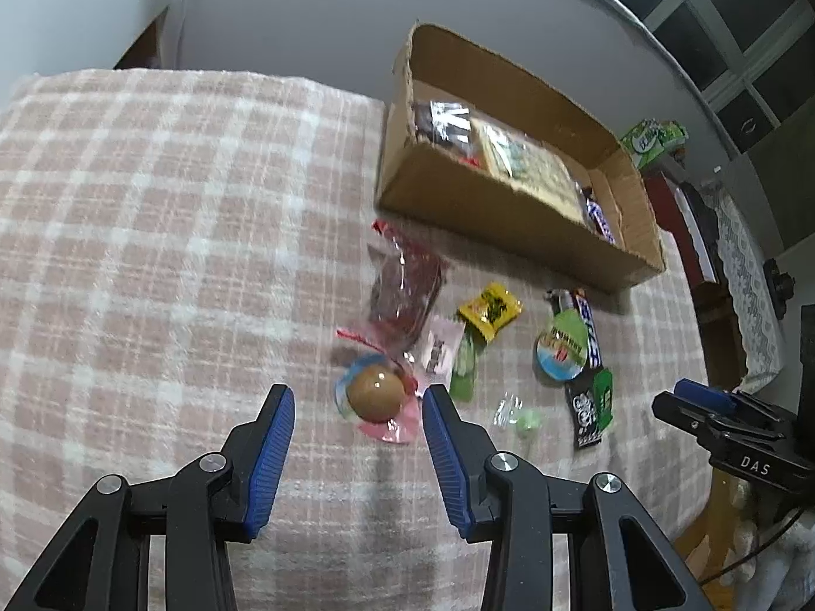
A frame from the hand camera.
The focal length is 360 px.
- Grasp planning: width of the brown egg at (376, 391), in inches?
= 1.1
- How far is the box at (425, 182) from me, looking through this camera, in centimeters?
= 19.0
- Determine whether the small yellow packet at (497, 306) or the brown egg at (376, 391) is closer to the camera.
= brown egg
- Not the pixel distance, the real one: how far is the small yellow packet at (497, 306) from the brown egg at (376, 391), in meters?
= 0.100
